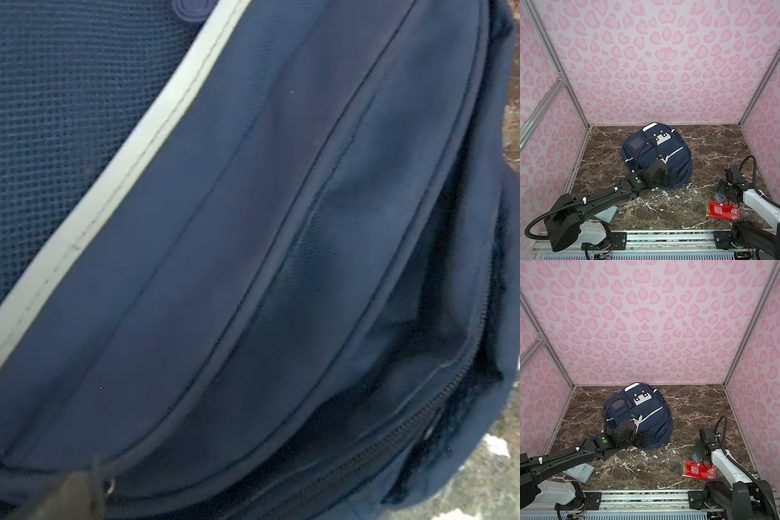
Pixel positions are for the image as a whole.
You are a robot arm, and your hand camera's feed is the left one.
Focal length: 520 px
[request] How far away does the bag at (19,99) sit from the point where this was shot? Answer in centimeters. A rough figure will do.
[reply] 16
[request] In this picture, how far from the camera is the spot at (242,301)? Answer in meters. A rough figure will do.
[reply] 0.16
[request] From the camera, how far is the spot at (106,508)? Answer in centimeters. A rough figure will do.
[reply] 16
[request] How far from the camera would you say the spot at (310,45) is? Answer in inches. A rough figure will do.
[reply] 7
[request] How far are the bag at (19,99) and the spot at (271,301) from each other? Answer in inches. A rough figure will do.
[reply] 4
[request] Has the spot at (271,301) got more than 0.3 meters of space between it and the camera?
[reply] No
